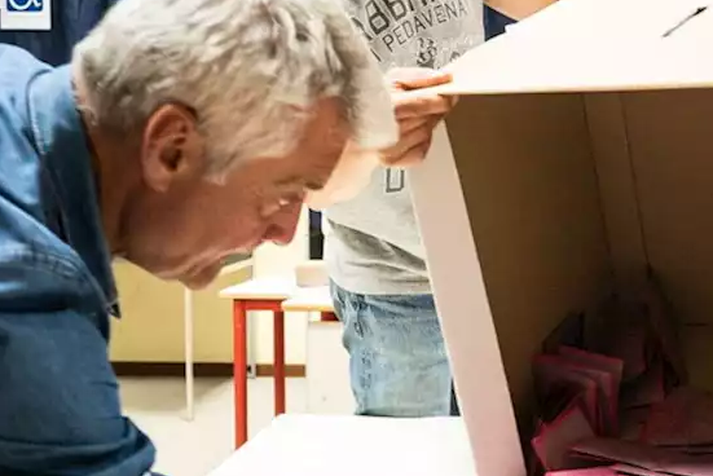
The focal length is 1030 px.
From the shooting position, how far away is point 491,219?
0.96 meters

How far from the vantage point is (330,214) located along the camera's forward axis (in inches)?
57.2

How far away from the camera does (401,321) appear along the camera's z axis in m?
1.50

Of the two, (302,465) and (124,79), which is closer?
(124,79)

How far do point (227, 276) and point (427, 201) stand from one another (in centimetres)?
381

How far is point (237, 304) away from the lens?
342cm

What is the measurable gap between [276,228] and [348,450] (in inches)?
20.9

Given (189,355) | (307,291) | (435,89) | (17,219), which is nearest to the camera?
(17,219)

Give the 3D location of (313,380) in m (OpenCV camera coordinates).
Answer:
(-0.14, 0.48, 3.59)

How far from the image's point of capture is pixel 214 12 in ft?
2.02

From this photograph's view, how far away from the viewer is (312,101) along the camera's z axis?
641 millimetres

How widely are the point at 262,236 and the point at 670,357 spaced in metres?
0.63

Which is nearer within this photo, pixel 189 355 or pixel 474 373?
pixel 474 373

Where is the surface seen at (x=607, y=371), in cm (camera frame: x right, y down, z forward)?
(25, 13, 101)

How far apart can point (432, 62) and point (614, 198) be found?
0.36 m

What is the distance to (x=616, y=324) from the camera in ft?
3.94

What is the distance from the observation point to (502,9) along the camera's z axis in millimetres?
1645

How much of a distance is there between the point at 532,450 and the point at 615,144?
1.49 feet

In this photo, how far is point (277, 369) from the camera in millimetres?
3362

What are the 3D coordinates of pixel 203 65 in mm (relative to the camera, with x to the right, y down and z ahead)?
(-85, -99, 610)

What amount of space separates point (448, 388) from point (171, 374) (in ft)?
12.0

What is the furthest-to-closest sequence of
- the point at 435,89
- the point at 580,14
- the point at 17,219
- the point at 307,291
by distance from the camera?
the point at 307,291 → the point at 580,14 → the point at 435,89 → the point at 17,219

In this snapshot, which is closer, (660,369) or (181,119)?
(181,119)
